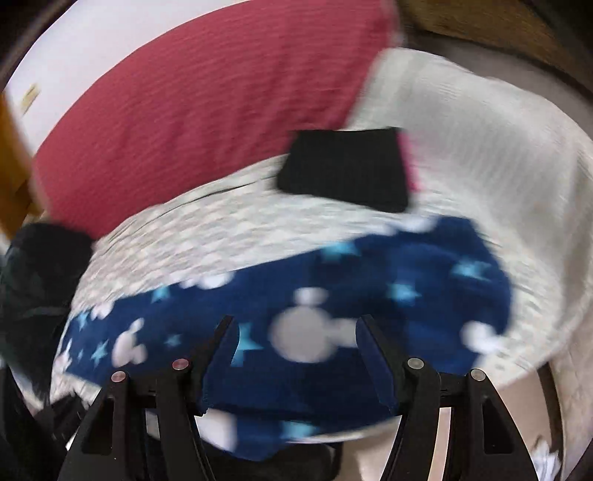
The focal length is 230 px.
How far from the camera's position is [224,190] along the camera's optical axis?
0.52 metres

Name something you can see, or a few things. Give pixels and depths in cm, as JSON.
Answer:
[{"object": "red blanket", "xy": [185, 93], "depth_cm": 38.4}, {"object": "folded black garment", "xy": [344, 167], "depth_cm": 43.2}]

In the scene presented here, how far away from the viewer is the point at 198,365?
0.07m

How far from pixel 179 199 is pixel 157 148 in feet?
0.52

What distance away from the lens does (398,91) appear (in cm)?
39.8

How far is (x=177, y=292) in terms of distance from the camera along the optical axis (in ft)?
1.05

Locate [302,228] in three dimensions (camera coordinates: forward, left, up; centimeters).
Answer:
(39.6, -1.0, 5.2)

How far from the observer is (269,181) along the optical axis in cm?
50.5

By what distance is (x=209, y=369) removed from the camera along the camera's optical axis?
7.5 cm

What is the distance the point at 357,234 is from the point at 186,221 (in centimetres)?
37.9

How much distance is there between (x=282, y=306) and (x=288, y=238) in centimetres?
14.8

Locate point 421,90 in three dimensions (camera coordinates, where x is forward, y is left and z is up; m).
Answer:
(0.346, -0.278, 0.377)

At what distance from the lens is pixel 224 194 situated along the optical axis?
1.670 feet

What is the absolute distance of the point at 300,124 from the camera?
504 mm

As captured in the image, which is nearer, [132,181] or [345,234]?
[345,234]

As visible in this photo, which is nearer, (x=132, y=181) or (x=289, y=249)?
(x=289, y=249)

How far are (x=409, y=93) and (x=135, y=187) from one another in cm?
75.0
